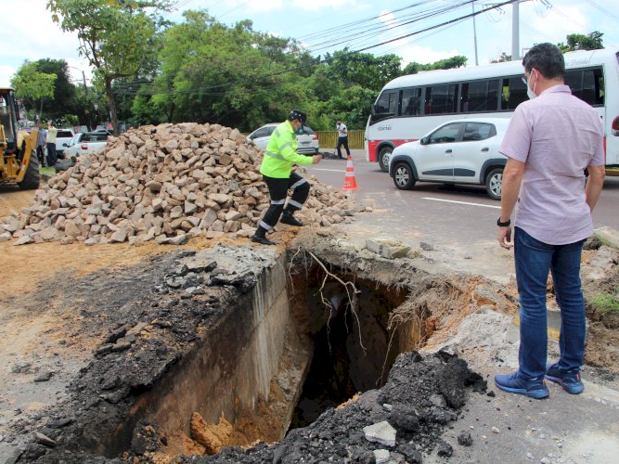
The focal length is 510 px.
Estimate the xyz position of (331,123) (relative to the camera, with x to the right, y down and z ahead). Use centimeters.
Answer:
(140, -677, 3214)

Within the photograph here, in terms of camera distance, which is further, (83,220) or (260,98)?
(260,98)

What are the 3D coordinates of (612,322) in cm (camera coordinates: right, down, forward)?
(231, 69, 388)

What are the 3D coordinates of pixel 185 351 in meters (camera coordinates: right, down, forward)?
(-0.97, 0.93, 4.01)

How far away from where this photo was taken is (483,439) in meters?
2.64

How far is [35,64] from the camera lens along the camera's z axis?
39792 mm

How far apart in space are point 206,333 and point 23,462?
71.6 inches

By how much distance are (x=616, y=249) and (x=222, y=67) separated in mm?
26093

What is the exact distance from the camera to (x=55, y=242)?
7.34 metres

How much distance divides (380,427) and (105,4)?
1552cm

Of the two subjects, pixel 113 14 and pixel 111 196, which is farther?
pixel 113 14

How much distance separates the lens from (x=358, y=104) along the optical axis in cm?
2900

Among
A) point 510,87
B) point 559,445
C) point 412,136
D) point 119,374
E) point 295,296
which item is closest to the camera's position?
point 559,445

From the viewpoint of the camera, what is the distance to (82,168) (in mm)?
8654

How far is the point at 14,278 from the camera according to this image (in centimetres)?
583

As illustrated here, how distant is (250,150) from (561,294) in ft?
21.0

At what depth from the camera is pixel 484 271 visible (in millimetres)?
5490

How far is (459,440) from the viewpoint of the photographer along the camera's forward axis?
2605mm

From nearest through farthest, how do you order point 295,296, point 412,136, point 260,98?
point 295,296 → point 412,136 → point 260,98

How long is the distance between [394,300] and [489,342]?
99.8 inches

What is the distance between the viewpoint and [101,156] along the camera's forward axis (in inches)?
344

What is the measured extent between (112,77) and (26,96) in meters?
24.0

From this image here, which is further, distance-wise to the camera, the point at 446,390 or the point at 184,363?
the point at 184,363
